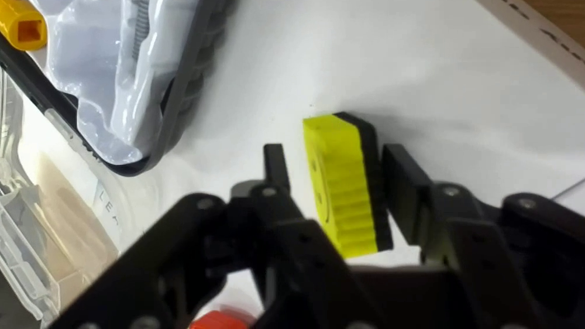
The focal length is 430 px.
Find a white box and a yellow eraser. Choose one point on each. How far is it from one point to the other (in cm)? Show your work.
White box: at (427, 53), depth ~ 16.7 cm
Yellow eraser: at (341, 182), depth ~ 16.4 cm
Gap across the image ~ 6.0 cm
Depth gap = 16.7 - 16.4 = 0.3 cm
Distance = sqrt(gap across the image**2 + depth gap**2) = sqrt(6.0**2 + 0.3**2) = 6.0 cm
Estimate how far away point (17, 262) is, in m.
0.454
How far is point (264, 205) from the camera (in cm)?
12.0
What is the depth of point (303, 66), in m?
0.209
